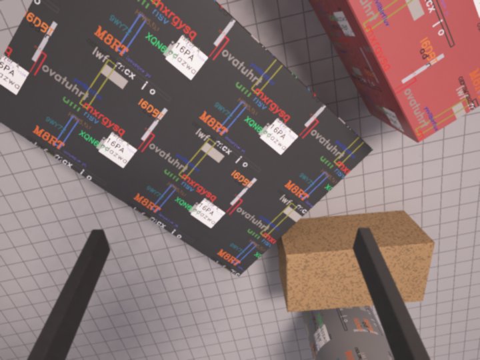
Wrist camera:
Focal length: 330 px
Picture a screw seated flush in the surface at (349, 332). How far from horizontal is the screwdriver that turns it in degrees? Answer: 0
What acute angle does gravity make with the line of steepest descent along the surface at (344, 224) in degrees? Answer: 0
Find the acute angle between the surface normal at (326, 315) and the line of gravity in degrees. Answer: 90
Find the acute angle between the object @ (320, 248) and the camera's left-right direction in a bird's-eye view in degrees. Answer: 4
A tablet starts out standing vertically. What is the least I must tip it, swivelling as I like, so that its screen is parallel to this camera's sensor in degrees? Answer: 65
